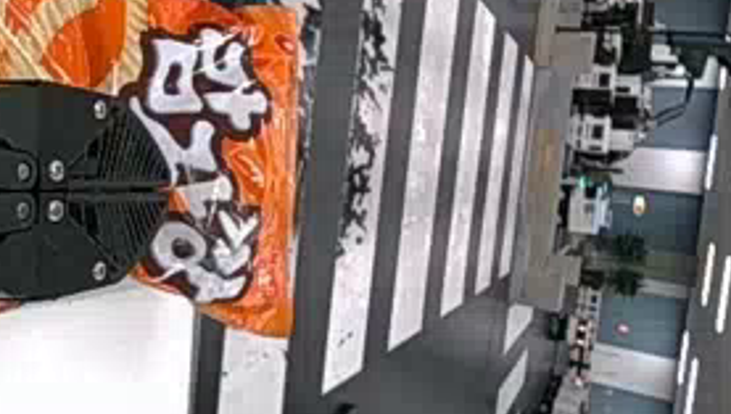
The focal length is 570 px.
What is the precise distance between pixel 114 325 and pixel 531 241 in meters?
6.664

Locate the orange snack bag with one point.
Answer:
(265, 114)

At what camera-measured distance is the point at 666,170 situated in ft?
45.029

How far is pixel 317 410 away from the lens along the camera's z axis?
2.544 metres

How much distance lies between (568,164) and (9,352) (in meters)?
9.440

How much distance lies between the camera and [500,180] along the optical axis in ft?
17.267

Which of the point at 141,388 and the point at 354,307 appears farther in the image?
the point at 354,307

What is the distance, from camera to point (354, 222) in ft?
8.648

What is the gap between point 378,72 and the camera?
263.2 centimetres

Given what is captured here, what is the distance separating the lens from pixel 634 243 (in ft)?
45.257

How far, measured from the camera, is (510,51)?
495.8 cm

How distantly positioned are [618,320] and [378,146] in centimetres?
1342.4

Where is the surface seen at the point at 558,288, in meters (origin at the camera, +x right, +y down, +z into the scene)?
(2.138, 0.908, 6.447)

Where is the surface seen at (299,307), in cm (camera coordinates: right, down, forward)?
(-26.2, 39.6, 227.3)

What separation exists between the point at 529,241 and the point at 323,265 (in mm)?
4715

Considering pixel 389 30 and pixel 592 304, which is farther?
pixel 592 304

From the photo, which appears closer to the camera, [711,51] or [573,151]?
[711,51]

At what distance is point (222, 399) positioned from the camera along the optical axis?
74.75 inches
